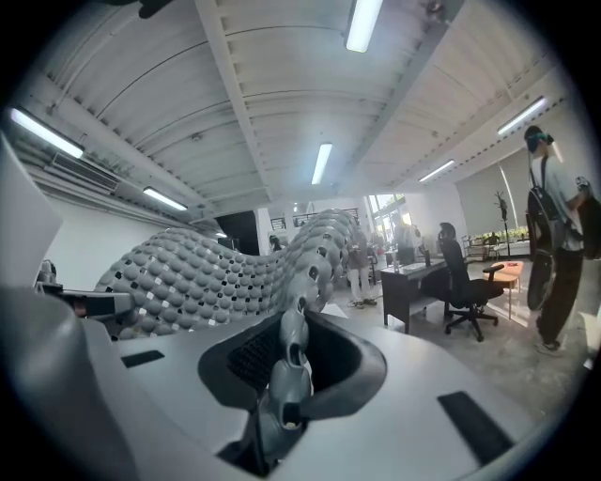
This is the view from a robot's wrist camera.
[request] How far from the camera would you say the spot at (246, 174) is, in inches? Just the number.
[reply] 105.1
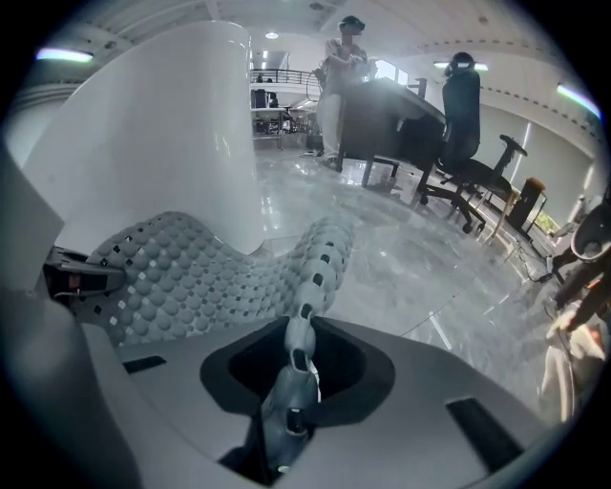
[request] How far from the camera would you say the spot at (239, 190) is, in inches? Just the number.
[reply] 12.2
